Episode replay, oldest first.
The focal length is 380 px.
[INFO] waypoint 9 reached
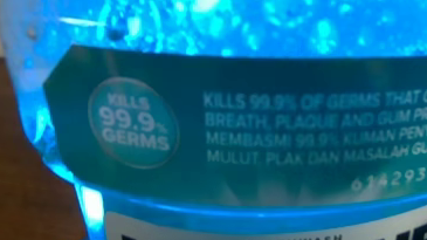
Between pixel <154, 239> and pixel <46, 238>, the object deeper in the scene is pixel <46, 238>.
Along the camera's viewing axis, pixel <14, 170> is 29 cm out.
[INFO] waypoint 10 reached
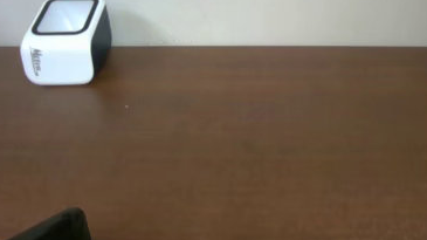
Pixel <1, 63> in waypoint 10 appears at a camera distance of 62 cm.
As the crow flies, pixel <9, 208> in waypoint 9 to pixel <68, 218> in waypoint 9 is 5 cm.
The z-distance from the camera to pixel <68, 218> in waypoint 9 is 26 cm.
